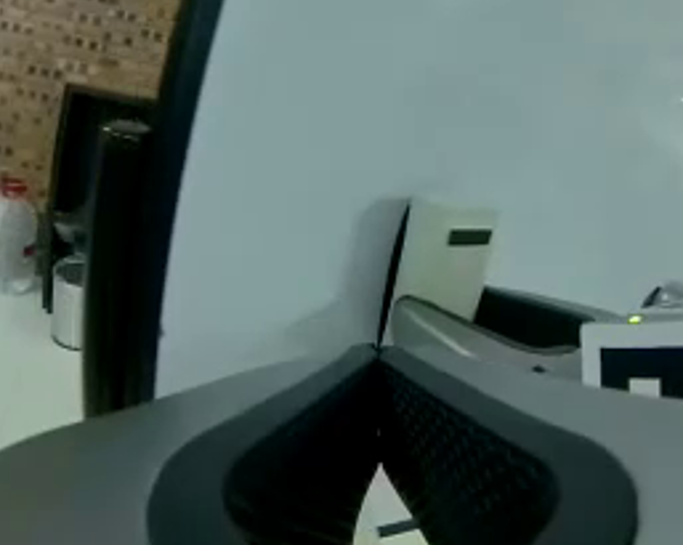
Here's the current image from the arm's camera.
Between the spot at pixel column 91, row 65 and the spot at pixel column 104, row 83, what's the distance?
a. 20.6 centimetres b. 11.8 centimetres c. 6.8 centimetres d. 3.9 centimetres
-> b
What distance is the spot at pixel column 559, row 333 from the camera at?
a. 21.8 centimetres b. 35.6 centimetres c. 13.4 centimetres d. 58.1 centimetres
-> a
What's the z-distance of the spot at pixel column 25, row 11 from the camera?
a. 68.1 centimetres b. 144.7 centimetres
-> b
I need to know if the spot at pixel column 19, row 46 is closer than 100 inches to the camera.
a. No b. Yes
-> b
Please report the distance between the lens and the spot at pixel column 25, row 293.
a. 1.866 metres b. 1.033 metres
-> a
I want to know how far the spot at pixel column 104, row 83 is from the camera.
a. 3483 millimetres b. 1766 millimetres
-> b
